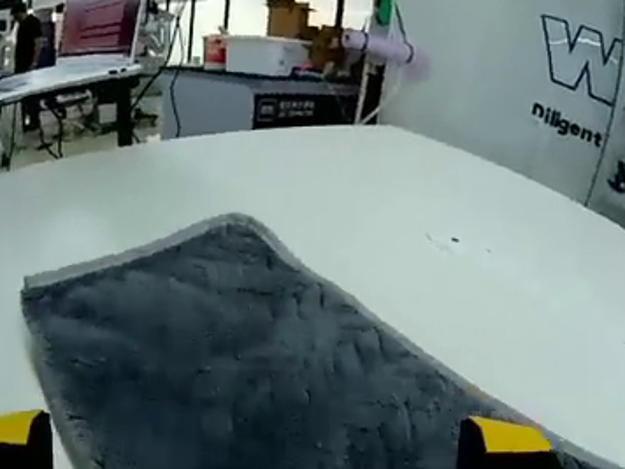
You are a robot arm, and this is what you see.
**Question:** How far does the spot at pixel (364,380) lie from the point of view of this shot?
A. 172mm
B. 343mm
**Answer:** A

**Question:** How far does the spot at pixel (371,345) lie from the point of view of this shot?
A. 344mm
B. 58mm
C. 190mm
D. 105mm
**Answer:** C

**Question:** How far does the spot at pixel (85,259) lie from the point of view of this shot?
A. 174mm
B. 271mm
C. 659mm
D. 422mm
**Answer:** B

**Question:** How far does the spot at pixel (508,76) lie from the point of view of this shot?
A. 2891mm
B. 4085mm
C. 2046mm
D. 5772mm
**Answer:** C

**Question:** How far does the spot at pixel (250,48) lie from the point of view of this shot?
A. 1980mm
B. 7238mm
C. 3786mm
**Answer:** A

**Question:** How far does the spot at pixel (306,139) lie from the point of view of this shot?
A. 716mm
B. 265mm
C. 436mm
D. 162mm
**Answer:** A

